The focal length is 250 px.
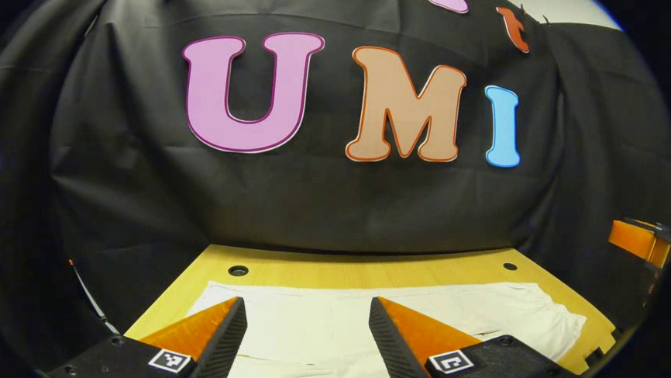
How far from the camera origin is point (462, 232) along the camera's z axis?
2.181ft

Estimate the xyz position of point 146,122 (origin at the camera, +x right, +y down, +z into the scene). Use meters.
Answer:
(-0.467, -0.196, 0.468)

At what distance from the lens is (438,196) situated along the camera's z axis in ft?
1.986

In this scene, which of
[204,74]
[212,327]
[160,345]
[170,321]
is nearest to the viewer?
[160,345]

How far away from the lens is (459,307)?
1.488ft

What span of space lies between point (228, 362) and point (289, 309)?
0.391 meters

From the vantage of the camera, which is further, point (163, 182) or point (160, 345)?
point (163, 182)

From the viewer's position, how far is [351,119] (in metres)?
0.543

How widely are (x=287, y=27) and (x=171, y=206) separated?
60.4 cm

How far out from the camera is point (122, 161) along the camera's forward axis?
472 millimetres

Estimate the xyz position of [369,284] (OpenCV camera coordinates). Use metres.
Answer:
(0.085, 0.257, 0.550)

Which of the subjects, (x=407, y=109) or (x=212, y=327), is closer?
(x=212, y=327)

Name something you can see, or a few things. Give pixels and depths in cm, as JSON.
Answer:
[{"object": "pale trousers", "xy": [312, 345], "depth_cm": 34.3}, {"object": "worktop", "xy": [359, 271], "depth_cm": 60.6}]

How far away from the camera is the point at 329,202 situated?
60.6cm

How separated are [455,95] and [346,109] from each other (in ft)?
0.969

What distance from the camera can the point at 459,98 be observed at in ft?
1.809

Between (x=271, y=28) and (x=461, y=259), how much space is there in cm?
89.8

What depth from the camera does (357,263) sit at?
0.650 metres
